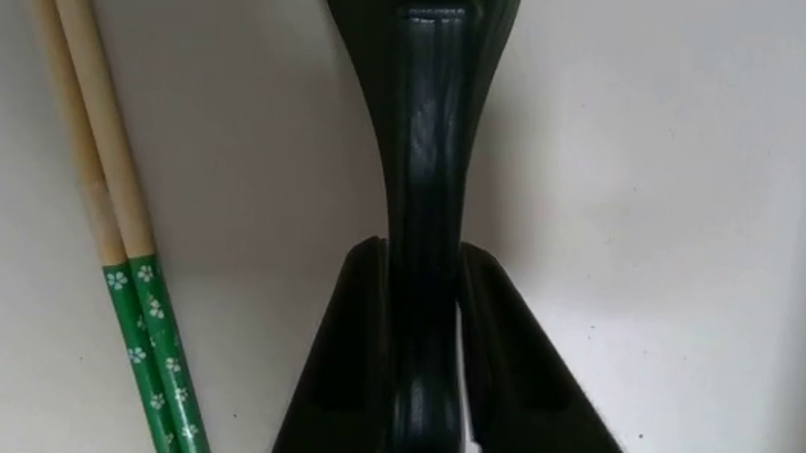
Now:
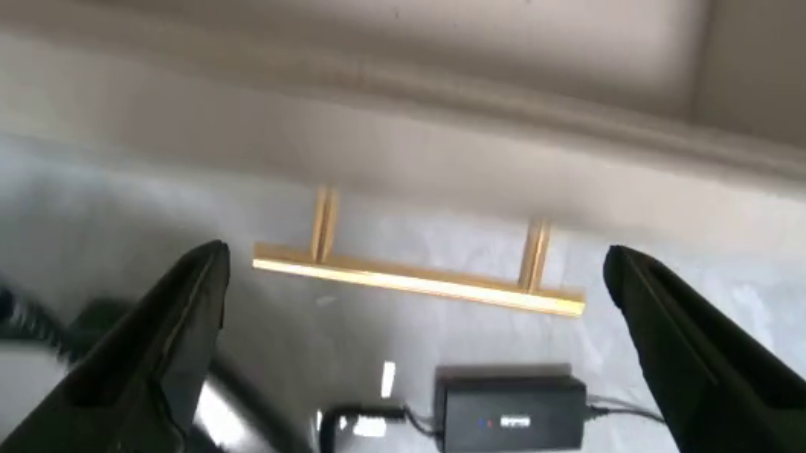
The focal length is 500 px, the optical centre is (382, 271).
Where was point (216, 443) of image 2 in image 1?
out of view
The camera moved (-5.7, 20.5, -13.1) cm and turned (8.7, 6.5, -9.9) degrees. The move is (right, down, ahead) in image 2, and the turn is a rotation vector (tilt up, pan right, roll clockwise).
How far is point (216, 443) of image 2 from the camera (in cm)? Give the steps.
In image 1: out of view, so can't triangulate
Depth ≈ 41.0 cm
